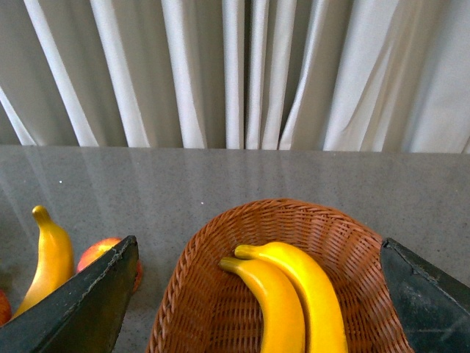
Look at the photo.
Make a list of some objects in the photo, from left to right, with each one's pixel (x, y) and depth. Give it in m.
1. yellow banana: [55, 265], 0.285 m
2. brown wicker basket: [204, 307], 0.308 m
3. yellow banana: [279, 301], 0.278 m
4. yellow banana: [321, 308], 0.271 m
5. white curtain: [337, 75], 0.561 m

